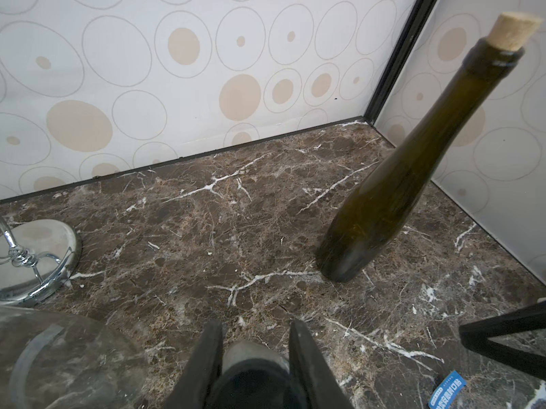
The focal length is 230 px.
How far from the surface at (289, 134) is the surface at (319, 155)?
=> approx. 10.5 cm
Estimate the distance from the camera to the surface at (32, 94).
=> approx. 35.1 cm
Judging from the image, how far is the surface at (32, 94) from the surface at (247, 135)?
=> approx. 42.5 cm
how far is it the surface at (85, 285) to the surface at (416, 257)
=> approx. 58.0 cm
